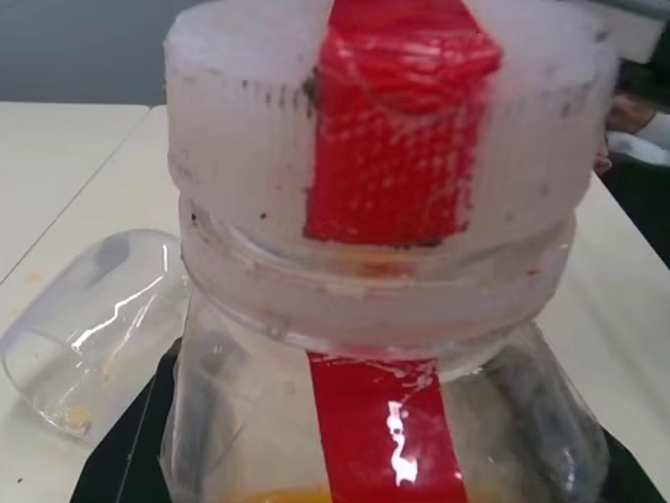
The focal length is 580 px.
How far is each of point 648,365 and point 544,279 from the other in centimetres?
25.9

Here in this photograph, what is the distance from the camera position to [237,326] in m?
0.06

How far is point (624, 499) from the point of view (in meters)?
0.06

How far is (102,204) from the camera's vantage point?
15.98 inches

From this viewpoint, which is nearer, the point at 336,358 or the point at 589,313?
the point at 336,358

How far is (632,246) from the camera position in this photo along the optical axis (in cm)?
39.8

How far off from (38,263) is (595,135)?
1.135 feet

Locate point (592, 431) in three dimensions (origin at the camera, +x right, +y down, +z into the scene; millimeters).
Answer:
(30, 21, 68)

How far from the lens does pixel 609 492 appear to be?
0.06 metres

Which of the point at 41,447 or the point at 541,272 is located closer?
the point at 541,272

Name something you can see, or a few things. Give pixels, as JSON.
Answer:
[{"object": "wine glass", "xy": [93, 330]}, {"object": "bottle", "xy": [384, 422]}]

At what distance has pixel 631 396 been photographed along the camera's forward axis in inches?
10.41

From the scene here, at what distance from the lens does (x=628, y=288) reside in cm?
33.8

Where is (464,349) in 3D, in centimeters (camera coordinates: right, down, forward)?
(1.4, 1.1, 6.2)

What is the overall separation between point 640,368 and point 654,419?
0.03 meters

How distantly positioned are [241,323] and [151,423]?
0.02 metres

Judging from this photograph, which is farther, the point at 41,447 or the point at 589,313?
the point at 589,313

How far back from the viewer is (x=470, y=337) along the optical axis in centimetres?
6.2
